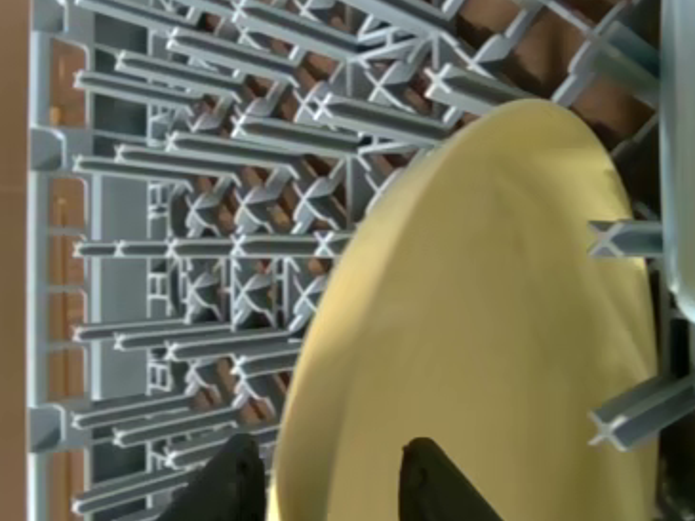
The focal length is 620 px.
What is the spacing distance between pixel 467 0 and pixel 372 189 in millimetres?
102

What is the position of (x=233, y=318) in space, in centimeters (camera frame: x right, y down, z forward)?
(-7.4, 3.7, 39.9)

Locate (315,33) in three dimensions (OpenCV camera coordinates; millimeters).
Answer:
(-16, -113, 305)

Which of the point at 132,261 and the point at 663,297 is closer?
the point at 663,297

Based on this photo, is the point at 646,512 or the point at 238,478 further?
the point at 646,512

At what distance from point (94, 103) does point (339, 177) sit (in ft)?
0.686

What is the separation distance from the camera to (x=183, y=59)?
1.439ft

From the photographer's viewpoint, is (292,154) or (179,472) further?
(179,472)

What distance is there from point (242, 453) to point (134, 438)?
1.216ft

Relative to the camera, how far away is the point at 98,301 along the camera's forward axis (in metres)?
0.436

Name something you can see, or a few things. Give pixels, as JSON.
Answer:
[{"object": "yellow plate", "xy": [482, 324]}]

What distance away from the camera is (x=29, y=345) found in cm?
41.0

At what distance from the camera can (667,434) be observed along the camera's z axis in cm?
23.5

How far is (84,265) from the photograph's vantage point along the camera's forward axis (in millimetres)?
432

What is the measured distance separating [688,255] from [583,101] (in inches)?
5.43

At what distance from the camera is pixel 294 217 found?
368 mm

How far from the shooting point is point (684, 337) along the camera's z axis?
227mm

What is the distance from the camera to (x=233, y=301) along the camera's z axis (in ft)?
1.304
